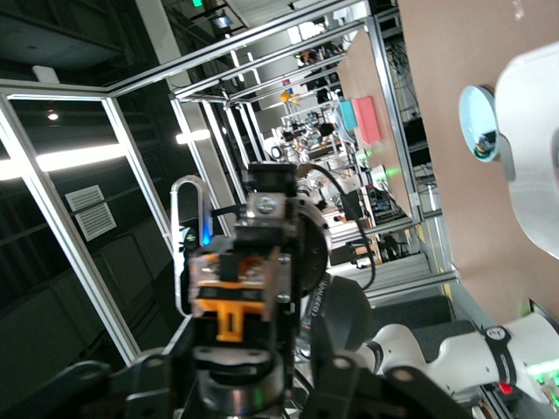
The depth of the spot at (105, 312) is 1018 mm.
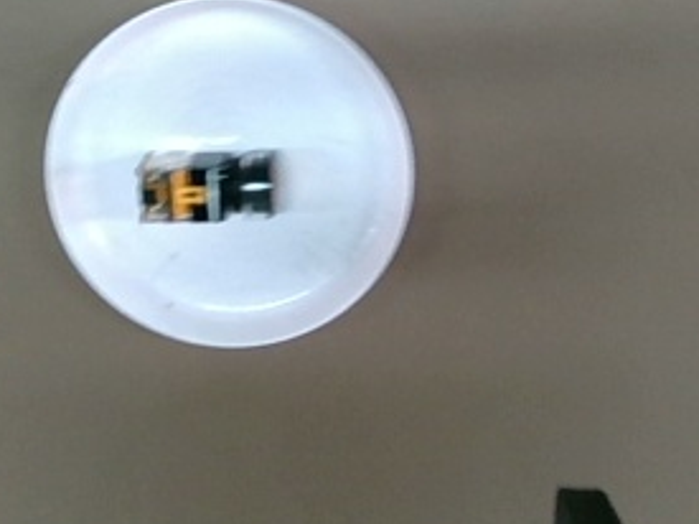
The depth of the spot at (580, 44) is 490 mm.
